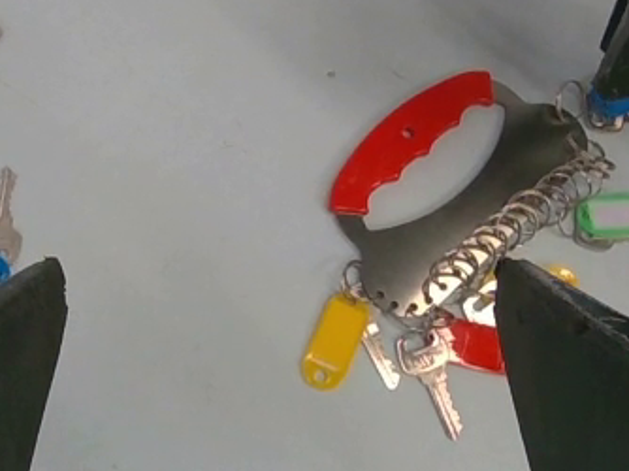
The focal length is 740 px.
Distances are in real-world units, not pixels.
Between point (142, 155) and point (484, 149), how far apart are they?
0.183 metres

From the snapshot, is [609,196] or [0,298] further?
[609,196]

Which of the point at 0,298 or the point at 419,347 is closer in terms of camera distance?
the point at 0,298

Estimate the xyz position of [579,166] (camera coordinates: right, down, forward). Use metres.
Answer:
(0.141, -0.037, 0.396)

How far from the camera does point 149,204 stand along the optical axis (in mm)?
377

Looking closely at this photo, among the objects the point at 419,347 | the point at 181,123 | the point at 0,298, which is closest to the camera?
the point at 0,298

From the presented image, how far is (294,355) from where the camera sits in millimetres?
361

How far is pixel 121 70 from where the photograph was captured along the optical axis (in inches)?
15.61

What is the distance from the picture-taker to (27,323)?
0.417ft

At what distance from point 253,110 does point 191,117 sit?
3.4 centimetres

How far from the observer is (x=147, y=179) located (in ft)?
1.248

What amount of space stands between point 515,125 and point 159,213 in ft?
0.644

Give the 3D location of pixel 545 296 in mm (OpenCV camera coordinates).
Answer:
(38, 10, 124)

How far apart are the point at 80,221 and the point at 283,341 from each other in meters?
0.121

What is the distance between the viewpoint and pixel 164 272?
368mm

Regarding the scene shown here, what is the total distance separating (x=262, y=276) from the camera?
37.1 centimetres

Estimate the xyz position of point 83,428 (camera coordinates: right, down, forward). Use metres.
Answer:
(-0.108, 0.090, 0.346)

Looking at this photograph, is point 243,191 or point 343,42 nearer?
point 243,191

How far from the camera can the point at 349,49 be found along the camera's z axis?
16.05 inches

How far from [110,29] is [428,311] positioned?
0.762 feet

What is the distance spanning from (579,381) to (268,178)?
286 millimetres

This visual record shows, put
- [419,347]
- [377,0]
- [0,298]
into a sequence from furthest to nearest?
[377,0]
[419,347]
[0,298]

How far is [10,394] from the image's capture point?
120mm
